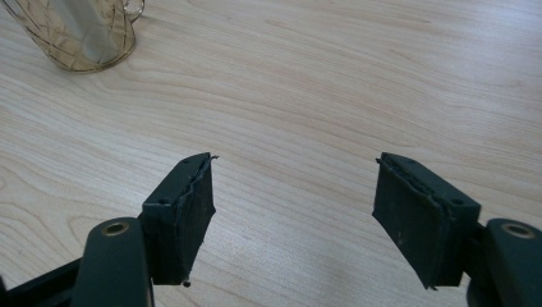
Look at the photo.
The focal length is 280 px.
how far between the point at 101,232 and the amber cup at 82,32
200 millimeters

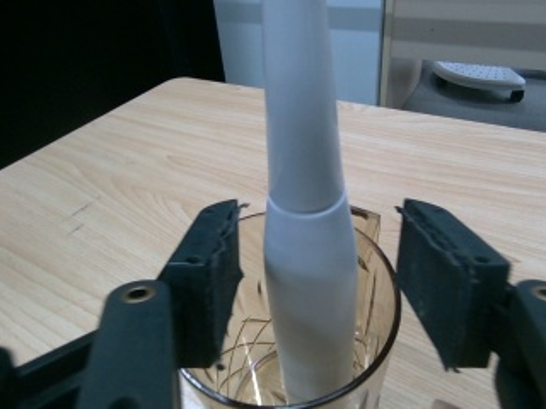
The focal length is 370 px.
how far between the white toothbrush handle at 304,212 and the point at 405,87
1665 millimeters

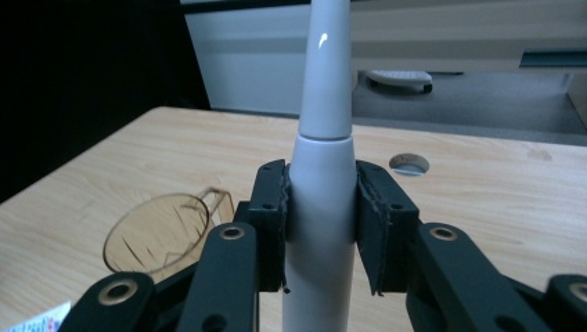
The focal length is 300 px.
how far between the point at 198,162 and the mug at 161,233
221 millimeters

